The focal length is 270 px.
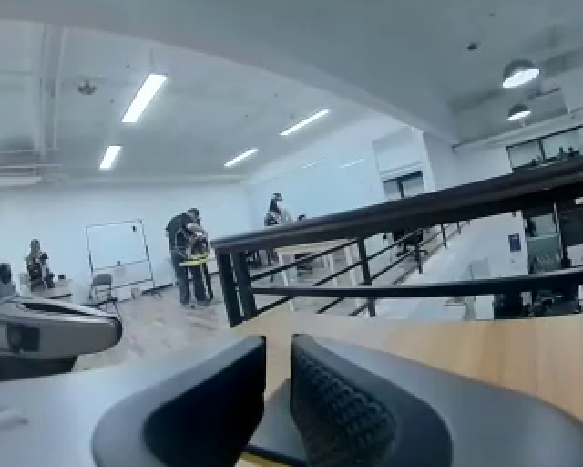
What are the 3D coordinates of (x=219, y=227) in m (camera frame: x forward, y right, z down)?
(6.029, -1.610, -0.130)

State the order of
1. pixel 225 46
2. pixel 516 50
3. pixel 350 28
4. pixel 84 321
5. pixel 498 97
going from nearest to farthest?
1. pixel 84 321
2. pixel 225 46
3. pixel 350 28
4. pixel 516 50
5. pixel 498 97

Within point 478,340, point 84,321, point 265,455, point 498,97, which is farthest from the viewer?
point 498,97

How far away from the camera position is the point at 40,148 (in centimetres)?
385.5

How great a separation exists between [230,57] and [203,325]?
3.226 meters

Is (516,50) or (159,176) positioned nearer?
(516,50)

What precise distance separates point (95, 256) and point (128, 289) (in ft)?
3.201

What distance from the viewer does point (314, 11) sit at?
1.981 m

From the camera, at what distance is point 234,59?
161.4 centimetres

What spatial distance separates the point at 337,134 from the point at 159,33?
194.79 inches

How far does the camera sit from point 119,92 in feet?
11.644

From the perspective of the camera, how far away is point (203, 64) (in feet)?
11.516

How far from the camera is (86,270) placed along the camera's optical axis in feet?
15.426

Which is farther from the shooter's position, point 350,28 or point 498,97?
point 498,97

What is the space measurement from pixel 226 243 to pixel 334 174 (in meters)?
4.754

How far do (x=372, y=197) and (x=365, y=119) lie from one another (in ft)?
5.666

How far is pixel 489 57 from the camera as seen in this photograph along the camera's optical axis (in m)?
3.850

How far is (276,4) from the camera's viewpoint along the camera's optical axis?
165.2 centimetres

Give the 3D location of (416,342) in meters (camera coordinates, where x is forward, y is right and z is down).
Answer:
(0.482, 0.232, 0.205)

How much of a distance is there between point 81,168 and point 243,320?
5498mm

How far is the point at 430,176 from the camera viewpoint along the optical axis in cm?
484.1

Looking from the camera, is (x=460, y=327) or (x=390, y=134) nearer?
(x=460, y=327)

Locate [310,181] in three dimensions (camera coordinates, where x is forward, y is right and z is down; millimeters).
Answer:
(5787, 414, -1108)
